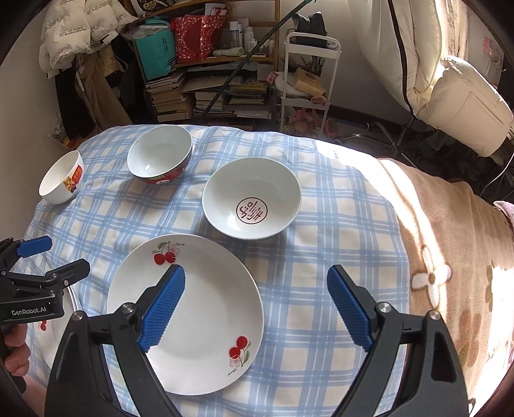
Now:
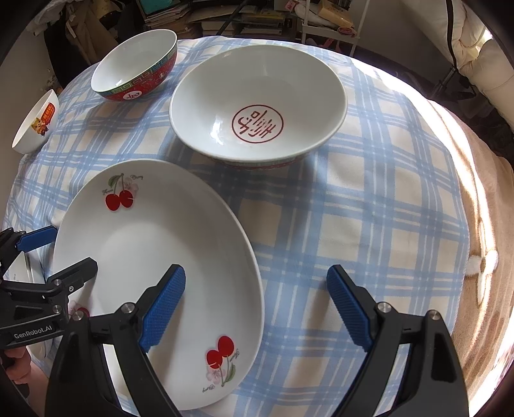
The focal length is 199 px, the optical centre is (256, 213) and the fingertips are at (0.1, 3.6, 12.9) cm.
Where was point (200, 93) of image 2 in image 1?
[216, 192]
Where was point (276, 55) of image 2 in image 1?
[262, 165]
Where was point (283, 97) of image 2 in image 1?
[267, 192]
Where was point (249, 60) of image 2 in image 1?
[246, 168]
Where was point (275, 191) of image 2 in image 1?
[264, 252]
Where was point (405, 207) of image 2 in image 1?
[347, 252]
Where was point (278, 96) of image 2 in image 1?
[264, 192]
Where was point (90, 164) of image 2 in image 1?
[133, 230]
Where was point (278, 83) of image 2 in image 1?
[263, 183]
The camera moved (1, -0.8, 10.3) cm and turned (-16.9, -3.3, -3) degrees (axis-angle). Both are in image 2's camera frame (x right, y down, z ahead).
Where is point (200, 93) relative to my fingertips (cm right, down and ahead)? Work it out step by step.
Match in image 1: (216, 192)
Lens distortion: too large to triangulate
Depth ≈ 12.7 cm
Right of the camera ≈ -4.2 cm
Down from the camera ≈ -9.1 cm
Offset = (right, down, depth) - fingertips = (-4.2, -9.1, 12.7) - (0.1, 3.6, 12.9) = (-4.3, -12.7, -0.2) cm
Would closing now pinch that exact spot? no
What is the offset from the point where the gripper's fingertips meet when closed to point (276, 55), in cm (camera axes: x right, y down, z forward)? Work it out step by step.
Match in image 1: (262, 165)
Lens distortion: too large to triangulate
Depth ≈ 11.9 cm
Right of the camera ≈ 1.6 cm
Down from the camera ≈ -12.4 cm
Offset = (right, down, depth) - fingertips = (1.6, -12.4, 11.9) - (0.1, 3.6, 12.9) = (1.5, -16.0, -1.0) cm
Would closing now pinch that exact spot? no
